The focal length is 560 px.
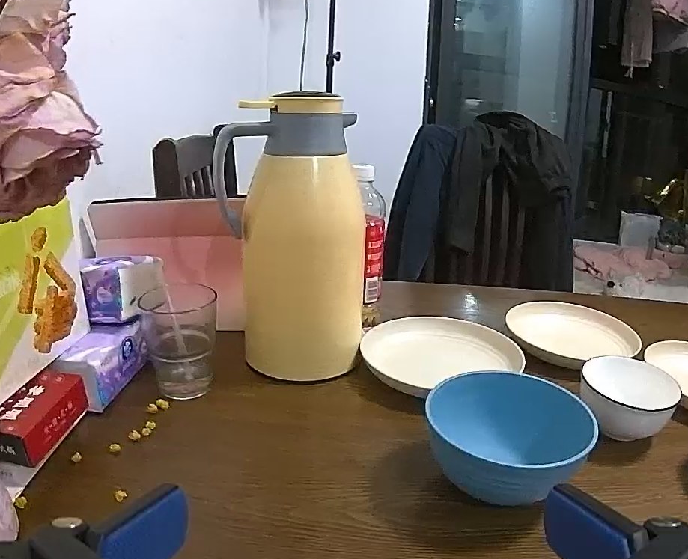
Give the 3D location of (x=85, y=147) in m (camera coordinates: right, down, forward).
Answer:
(-0.105, -0.057, 0.208)

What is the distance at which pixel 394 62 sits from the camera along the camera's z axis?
2.002 m

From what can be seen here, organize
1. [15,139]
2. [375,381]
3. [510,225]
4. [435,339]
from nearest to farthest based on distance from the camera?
[15,139] < [375,381] < [435,339] < [510,225]

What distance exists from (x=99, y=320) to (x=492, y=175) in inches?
48.08

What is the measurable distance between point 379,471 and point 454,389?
0.102 metres

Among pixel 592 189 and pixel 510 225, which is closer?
pixel 510 225

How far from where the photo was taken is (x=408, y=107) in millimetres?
2076

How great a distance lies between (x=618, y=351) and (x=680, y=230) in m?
3.808

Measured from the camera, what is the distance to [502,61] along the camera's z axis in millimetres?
2200

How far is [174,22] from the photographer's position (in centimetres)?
101.7

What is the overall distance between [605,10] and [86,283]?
361.0cm

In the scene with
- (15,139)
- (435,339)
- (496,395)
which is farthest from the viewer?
(435,339)

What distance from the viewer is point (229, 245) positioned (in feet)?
2.467

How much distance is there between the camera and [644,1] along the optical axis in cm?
277.5

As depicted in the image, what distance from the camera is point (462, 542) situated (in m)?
0.395

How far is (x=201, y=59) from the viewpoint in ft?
4.012

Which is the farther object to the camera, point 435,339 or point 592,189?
point 592,189

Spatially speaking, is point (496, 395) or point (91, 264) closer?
point (496, 395)

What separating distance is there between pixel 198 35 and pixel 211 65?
11.6 centimetres

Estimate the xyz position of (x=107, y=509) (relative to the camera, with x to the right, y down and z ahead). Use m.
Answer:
(-0.203, 0.188, 0.413)

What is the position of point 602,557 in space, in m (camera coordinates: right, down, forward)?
(0.054, 0.056, 0.097)

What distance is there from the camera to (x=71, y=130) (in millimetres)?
195

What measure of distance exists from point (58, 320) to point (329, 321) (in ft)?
0.974
